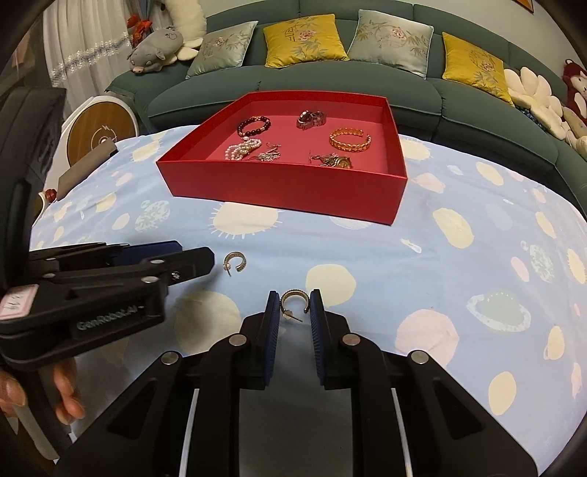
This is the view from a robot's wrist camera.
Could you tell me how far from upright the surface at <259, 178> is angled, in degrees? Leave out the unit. 1
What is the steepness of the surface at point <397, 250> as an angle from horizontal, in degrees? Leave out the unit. 0
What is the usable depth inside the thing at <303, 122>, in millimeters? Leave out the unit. 48
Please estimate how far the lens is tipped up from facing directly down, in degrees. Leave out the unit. 39
